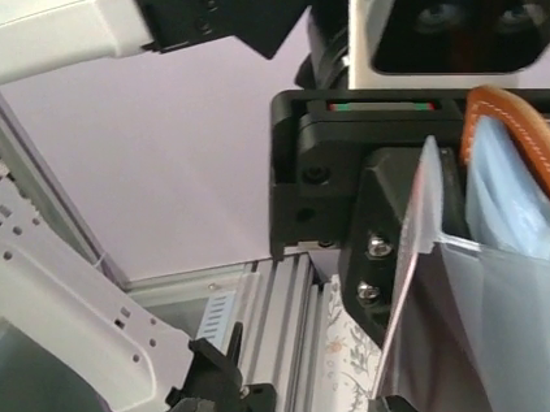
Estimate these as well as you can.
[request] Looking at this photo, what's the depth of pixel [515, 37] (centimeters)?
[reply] 12.5cm, roughly.
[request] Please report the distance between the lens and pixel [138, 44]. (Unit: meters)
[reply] Depth: 0.234m.
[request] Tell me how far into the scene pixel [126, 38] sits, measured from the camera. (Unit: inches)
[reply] It's about 9.2in away.
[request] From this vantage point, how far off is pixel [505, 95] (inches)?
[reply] Close to 5.1in.
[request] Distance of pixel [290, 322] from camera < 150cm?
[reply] yes
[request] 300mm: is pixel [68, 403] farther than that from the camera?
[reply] yes
